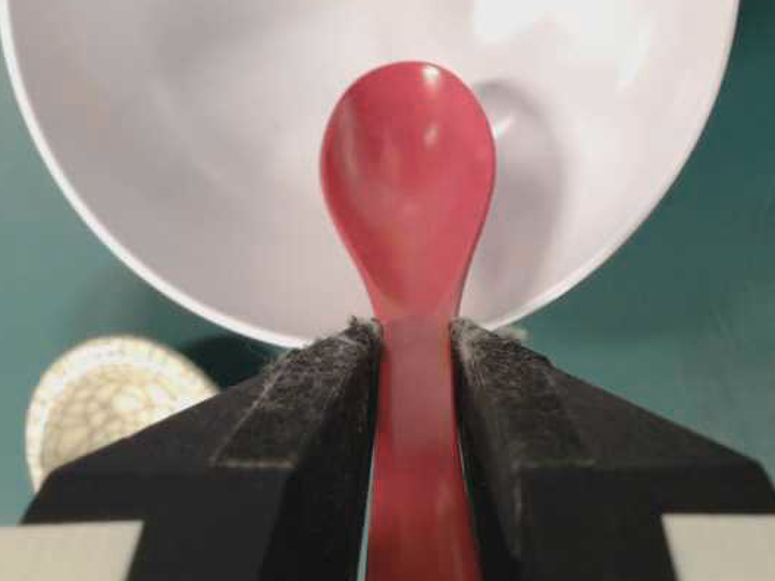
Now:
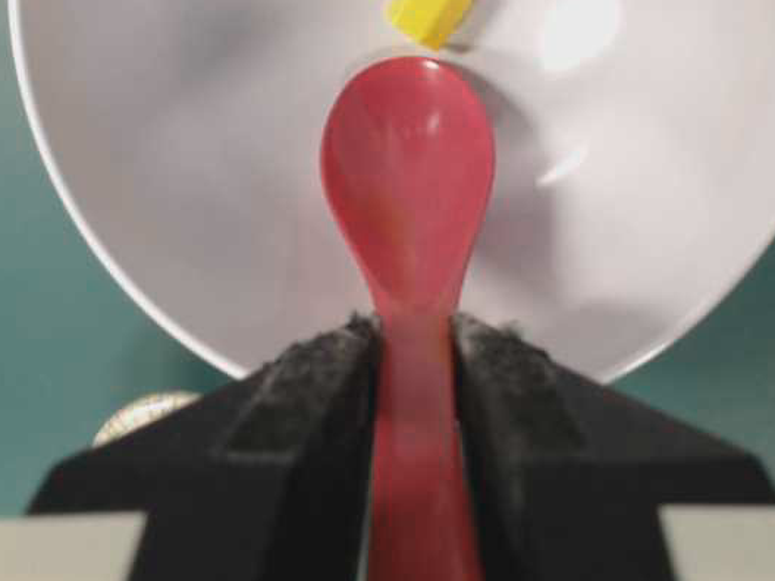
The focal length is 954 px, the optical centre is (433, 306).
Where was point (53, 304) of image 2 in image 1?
[13, 254]
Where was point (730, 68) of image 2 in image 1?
[639, 54]
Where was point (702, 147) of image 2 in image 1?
[612, 124]
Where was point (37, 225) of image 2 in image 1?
[3, 178]
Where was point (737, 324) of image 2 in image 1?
[647, 300]
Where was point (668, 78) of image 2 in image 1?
[588, 65]
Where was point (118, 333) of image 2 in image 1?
[73, 285]
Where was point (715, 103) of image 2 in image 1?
[625, 85]
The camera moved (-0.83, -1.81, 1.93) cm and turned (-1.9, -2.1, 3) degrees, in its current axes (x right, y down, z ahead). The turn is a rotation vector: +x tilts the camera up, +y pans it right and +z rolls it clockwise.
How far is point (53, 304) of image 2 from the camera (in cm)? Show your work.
Same point in image 1: (13, 254)
Lens distortion: small
Corrected for the turn = (13, 254) rotated by (1.9, 2.1, -3) degrees = (50, 244)
Shift in y = 244 - 304 = -60 px
Pixels from centre = 244 - 306 = -62 px
Depth = (focal length * move down - pixels from centre * move ahead) / shift = (954 * (-1.81) - (-62) * 1.93) / (-60) = (-1726.74 - (-119.66)) / (-60) = -1607.08 / (-60) = 26.8 cm
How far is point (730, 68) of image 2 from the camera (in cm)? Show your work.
Same point in image 1: (639, 54)
Lens distortion: small
Corrected for the turn = (639, 54) rotated by (1.9, 2.1, -3) degrees = (663, 6)
Shift in x = 663 - 730 = -67 px
Pixels from centre = 663 - 433 = 230 px
Depth = (focal length * move right - pixels from centre * move ahead) / shift = (954 * (-0.83) - 230 * 1.93) / (-67) = (-791.82 - 443.9) / (-67) = -1235.72 / (-67) = 18.4 cm
